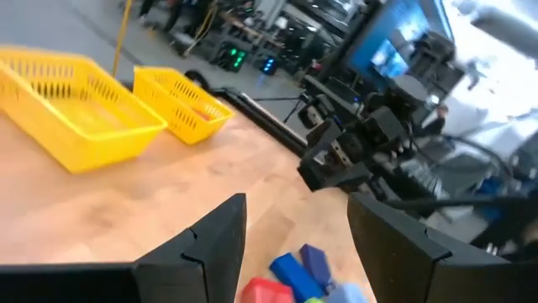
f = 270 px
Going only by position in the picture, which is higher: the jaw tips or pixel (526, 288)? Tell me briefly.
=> The jaw tips are higher in the picture.
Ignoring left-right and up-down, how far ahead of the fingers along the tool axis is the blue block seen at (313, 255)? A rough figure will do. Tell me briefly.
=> 20 centimetres along the approach axis.
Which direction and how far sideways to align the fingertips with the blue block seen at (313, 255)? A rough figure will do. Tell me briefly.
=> About 5 centimetres to the right.
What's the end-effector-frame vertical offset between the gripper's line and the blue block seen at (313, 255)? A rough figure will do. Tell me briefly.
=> Nudge it 20 centimetres down.
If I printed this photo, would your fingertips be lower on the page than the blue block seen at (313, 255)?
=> No.
